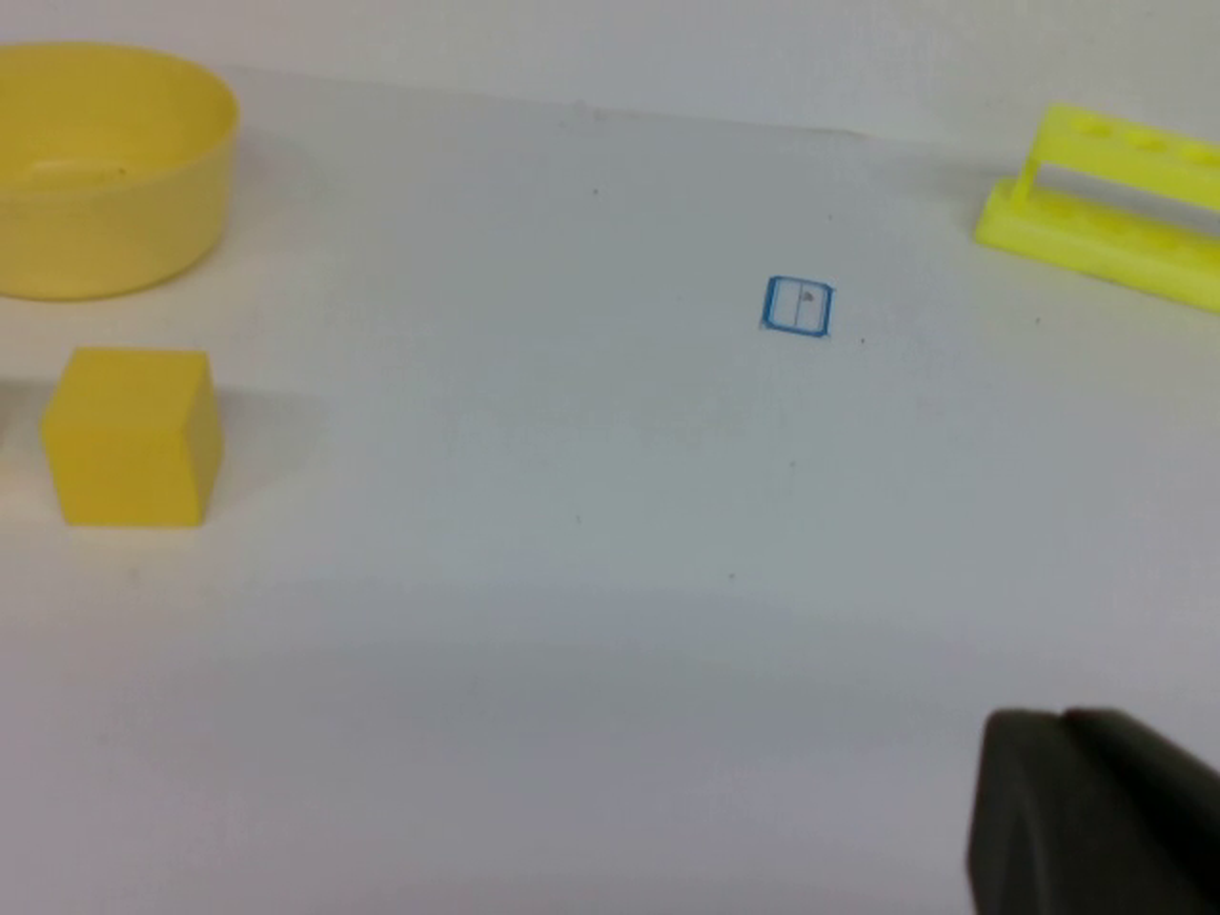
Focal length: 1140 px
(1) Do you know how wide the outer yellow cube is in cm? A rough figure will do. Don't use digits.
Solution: Five centimetres.
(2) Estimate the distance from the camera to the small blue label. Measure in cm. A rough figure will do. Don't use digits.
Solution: Forty-five centimetres.
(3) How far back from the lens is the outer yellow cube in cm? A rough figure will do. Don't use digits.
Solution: Thirty-one centimetres.
